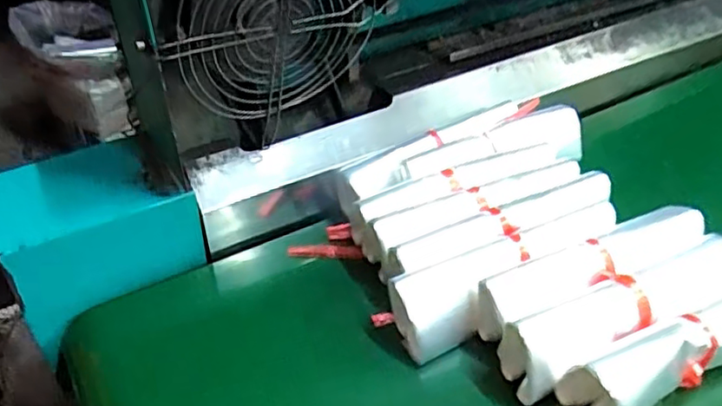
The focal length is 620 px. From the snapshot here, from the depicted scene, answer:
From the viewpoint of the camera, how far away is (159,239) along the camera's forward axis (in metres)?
0.539

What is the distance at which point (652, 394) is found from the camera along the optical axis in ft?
1.414

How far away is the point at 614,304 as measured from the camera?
0.463 m

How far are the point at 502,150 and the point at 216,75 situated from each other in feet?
0.930

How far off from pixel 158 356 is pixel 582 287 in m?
0.371

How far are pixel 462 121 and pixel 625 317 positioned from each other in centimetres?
26.8

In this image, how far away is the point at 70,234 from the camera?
0.495 m

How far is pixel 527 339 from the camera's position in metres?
0.441

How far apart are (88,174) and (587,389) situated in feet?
1.438

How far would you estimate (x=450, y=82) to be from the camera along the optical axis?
2.165 feet

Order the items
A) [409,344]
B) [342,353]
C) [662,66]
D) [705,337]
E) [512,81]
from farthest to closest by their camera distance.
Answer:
[662,66]
[512,81]
[342,353]
[409,344]
[705,337]

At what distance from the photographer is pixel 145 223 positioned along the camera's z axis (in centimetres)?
52.4

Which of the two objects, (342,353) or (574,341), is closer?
(574,341)

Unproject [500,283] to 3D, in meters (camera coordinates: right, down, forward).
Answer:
(0.103, 0.061, 0.474)

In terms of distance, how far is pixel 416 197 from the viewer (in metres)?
0.560

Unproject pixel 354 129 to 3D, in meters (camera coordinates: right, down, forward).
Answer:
(-0.008, -0.072, 0.616)

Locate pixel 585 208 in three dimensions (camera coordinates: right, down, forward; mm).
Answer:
(186, 5, 539)

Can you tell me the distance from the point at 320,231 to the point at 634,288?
0.914 feet

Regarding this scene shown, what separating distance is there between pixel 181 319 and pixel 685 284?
423 millimetres

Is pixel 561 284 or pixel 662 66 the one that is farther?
pixel 662 66

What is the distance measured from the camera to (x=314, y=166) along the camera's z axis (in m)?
0.599

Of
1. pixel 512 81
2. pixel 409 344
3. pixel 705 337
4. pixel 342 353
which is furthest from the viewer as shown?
pixel 512 81

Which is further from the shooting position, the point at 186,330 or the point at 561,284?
the point at 186,330
